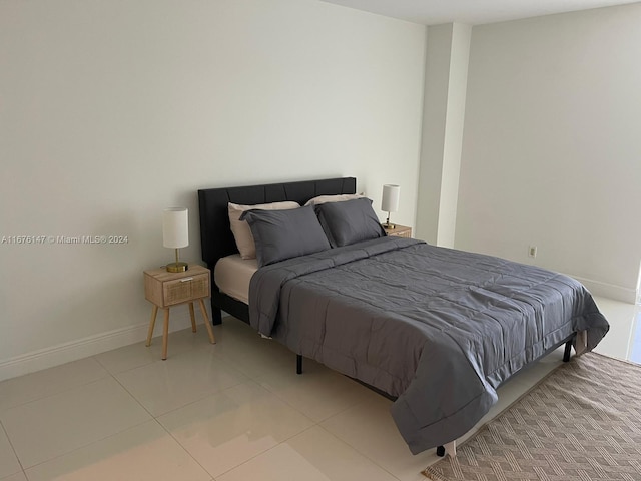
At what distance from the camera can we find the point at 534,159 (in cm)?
504

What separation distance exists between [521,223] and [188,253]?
354cm

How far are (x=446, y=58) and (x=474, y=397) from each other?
13.1 ft

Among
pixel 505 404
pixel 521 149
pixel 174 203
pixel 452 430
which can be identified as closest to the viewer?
pixel 452 430

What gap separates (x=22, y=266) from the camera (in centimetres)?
299

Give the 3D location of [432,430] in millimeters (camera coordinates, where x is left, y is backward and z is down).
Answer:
(-515, -2230, 875)

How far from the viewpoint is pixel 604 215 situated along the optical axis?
4.63 m

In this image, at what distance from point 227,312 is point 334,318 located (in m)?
1.20

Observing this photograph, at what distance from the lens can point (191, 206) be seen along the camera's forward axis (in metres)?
3.70

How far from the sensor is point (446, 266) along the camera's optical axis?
138 inches

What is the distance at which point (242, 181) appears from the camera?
3975mm

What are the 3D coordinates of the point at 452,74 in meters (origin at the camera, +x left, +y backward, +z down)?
(-1.41, -5.20, -1.78)

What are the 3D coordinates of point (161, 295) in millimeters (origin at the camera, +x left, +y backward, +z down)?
(1060, -3230, 364)

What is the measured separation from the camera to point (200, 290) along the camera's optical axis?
3.40 metres

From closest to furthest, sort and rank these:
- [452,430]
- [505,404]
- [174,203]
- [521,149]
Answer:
1. [452,430]
2. [505,404]
3. [174,203]
4. [521,149]

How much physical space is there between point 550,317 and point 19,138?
3.33m

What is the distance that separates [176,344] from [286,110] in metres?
2.12

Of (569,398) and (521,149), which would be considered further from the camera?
(521,149)

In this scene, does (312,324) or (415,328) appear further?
(312,324)

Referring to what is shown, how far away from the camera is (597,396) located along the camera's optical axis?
9.62ft

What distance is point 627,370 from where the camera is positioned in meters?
3.27

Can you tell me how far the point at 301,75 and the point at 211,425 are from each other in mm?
2945

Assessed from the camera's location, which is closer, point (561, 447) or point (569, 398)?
point (561, 447)
